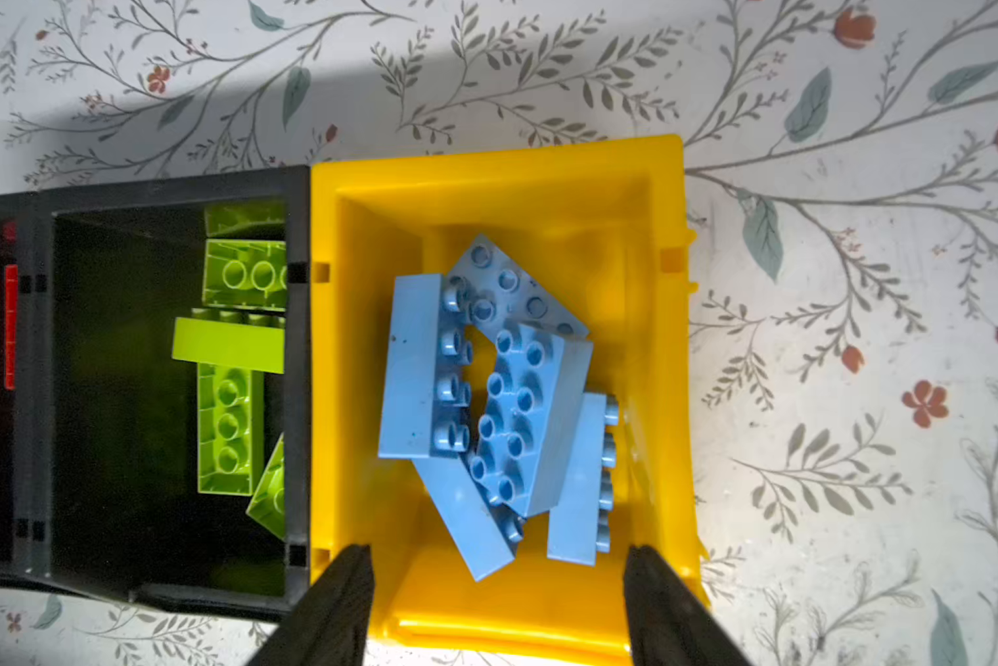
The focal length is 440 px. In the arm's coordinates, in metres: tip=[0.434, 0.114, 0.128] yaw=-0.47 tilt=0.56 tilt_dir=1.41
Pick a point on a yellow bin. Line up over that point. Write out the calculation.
Yellow bin: at (491, 162)
Going straight down, the gripper lands at: (541, 482)
Gap right in the image ≈ -0.012 m
Gap up in the image ≈ 0.101 m
Image right, in the arm's axes = (cos(yaw), sin(yaw)) = (cos(-0.47), sin(-0.47)) = (0.892, -0.453)
Image up, in the arm's axes = (-sin(yaw), cos(yaw)) = (0.453, 0.892)
Move = gap right × image right + gap up × image up = -0.012 × (0.892, -0.453) + 0.101 × (0.453, 0.892) = (0.035, 0.096) m
New position = tip + move = (0.434, 0.114) + (0.035, 0.096) = (0.469, 0.210) m
Length of the move = √(0.035² + 0.096²) = 0.102 m
Lined up before the move (within 0.02 m)? 0.102 ≥ 0.02, so no
